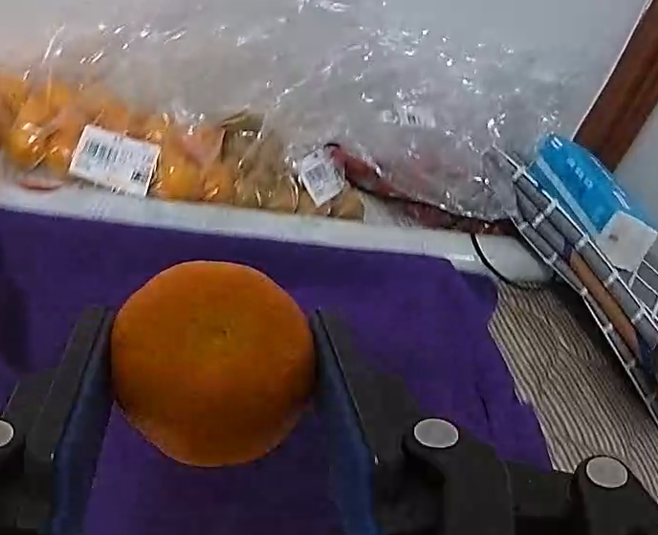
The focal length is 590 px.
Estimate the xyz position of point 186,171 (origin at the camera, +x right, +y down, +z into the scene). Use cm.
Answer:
(-9.8, -6.5, 39.3)

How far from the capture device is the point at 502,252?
0.51 metres

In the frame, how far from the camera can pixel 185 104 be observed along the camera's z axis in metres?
0.42

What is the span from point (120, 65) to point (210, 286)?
0.34 meters

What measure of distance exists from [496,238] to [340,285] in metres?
0.19

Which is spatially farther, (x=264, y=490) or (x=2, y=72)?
(x=2, y=72)

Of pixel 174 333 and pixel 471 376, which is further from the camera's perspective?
pixel 471 376

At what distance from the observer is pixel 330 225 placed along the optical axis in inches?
16.58

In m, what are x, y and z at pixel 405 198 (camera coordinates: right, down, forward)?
(0.069, -0.060, 0.528)

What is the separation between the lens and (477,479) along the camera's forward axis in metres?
0.08

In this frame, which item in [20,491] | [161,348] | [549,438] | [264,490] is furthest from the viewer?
[549,438]

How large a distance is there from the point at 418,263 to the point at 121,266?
212 millimetres

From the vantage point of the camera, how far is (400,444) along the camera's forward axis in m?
0.08

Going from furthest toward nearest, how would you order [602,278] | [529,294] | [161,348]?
1. [529,294]
2. [602,278]
3. [161,348]

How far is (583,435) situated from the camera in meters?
0.44

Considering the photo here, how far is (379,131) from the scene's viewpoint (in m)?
0.48

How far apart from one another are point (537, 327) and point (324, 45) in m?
0.31

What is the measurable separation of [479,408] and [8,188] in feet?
1.09

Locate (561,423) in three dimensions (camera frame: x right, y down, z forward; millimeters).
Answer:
(190, 129, 437)

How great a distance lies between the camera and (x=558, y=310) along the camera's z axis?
0.55m

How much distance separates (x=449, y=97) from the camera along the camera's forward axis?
0.52 m

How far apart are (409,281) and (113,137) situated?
0.769 ft

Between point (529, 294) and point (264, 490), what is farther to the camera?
point (529, 294)
